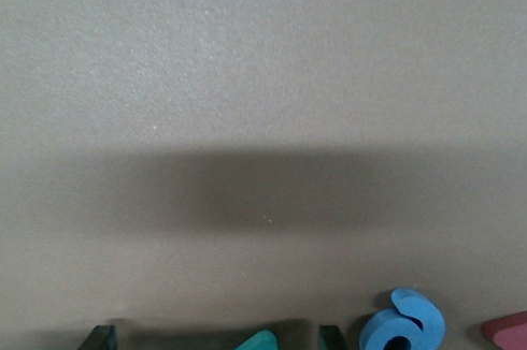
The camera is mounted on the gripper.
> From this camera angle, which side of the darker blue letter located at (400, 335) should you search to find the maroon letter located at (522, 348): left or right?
right
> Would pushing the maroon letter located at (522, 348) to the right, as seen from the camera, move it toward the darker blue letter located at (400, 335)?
no
